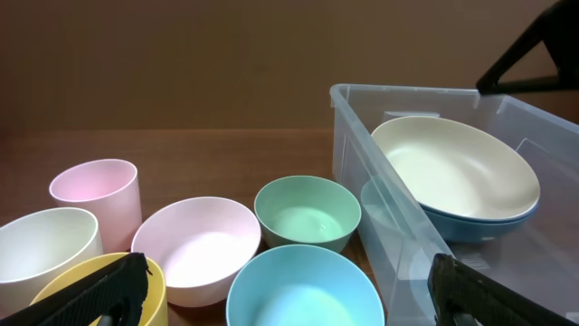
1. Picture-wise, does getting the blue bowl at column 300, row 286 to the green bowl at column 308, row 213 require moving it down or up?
Up.
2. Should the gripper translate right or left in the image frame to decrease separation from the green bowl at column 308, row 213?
Right.
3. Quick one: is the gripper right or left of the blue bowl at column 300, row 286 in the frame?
Left.
